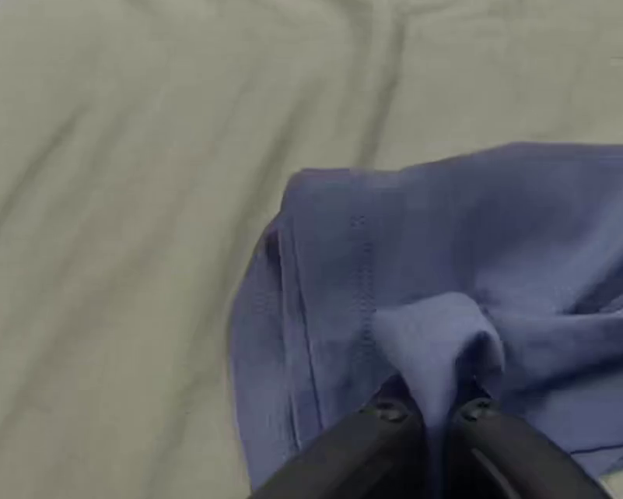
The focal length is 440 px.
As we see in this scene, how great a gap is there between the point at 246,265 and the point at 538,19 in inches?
10.50

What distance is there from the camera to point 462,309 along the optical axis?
0.117m

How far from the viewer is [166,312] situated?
0.538 ft

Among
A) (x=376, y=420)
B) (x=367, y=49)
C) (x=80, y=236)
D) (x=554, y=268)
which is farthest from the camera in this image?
(x=367, y=49)

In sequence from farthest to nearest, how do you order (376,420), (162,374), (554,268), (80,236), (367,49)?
1. (367,49)
2. (80,236)
3. (162,374)
4. (554,268)
5. (376,420)

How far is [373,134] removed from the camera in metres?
0.203

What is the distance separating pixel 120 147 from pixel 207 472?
0.175m

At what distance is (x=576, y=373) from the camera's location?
0.367 ft

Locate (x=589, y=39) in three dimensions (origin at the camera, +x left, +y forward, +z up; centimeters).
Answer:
(-18.6, 23.6, 14.4)

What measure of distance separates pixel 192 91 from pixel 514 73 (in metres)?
0.191

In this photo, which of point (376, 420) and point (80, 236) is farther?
point (80, 236)

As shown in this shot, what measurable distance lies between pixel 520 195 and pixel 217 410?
12.4 cm

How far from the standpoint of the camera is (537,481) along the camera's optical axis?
6.8 cm

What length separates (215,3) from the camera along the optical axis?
0.339m

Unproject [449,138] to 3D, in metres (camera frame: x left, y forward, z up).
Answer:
(-0.063, 0.192, 0.051)

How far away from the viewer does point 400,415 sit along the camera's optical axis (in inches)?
3.67

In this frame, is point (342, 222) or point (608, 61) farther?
point (608, 61)

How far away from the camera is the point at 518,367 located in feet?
0.375

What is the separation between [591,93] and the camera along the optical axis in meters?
0.199

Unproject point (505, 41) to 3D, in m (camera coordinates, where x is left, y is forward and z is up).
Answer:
(-0.120, 0.241, 0.133)

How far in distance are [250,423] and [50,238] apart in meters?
0.138

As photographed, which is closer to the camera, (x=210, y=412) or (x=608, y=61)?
(x=210, y=412)

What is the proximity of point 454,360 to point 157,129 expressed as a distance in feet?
0.657
